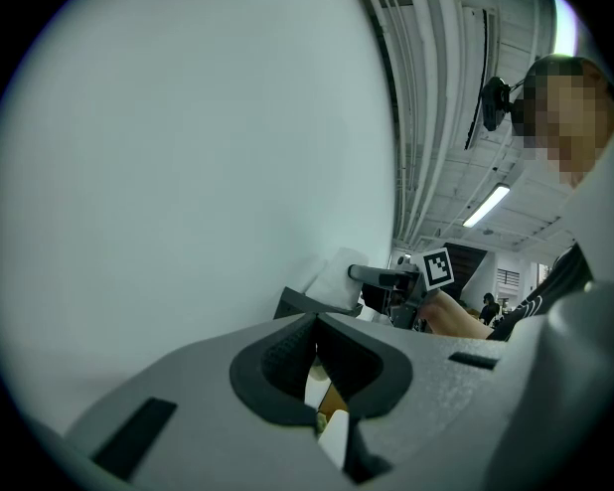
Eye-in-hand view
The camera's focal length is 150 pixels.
Prompt: Of pixel <232, 183> and pixel <397, 114>, is the latter farther from the camera? Write 1 for yes and 0 for no.
Response: 1

Prompt: Find which of pixel <375, 220> and pixel <212, 206> lies farther from the camera.
Response: That would be pixel <375, 220>.

Prompt: Need the closer of pixel <352, 154> and pixel <319, 195> to the camera.
Response: Pixel <319, 195> is nearer the lens.

Prompt: What is the depth value of pixel <317, 217>? No need to be exact.
Response: Its depth is about 25cm.

Prompt: How far would I have to move to get from pixel <375, 220> to pixel <317, 217> in a straight line? No need to be exact.
Response: About 60cm.

